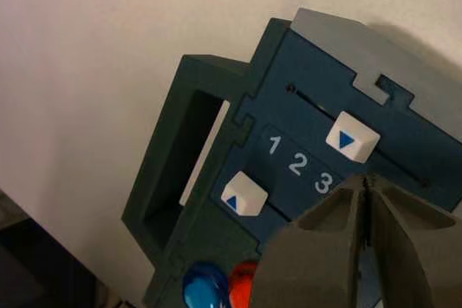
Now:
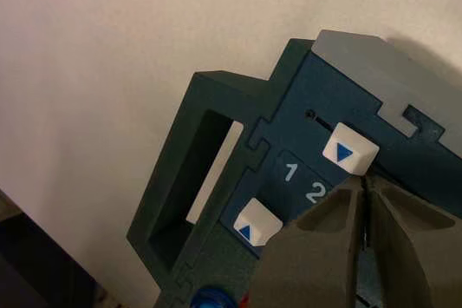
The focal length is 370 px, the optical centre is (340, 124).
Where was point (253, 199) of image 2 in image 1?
[240, 172]
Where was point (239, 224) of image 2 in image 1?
[226, 195]
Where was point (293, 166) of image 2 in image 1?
[276, 138]
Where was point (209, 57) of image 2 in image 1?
[200, 49]
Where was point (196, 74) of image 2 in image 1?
[184, 56]
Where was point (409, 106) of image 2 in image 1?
[381, 75]
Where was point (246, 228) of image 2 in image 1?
[233, 198]
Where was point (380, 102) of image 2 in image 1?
[355, 73]
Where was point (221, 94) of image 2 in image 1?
[208, 74]
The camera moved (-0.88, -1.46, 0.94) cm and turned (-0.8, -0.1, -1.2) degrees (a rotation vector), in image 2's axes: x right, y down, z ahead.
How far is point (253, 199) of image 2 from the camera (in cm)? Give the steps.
Same point in image 1: (240, 172)
Lens distortion: small
With the camera's turn undone = (240, 172) rotated by (0.8, 0.1, 1.2) degrees = (240, 165)
Disparity in y = 165 - 199 = -34 px
Pixels from centre = 165 - 124 = 41 px
Depth = (focal length * move down - pixels from centre * move ahead) / disparity = (370 * (-1.46) - 41 * 0.94) / (-34) = (-540.2 - 38.54) / (-34) = -578.74 / (-34) = 17.0 cm
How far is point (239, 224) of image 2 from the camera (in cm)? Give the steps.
Same point in image 1: (226, 195)
Lens distortion: small
With the camera's turn undone = (226, 195) rotated by (0.8, 0.1, 1.2) degrees = (226, 187)
Disparity in y = 187 - 224 = -37 px
Pixels from centre = 187 - 124 = 63 px
Depth = (focal length * move down - pixels from centre * move ahead) / disparity = (370 * (-1.46) - 63 * 0.94) / (-37) = (-540.2 - 59.22) / (-37) = -599.42 / (-37) = 16.2 cm
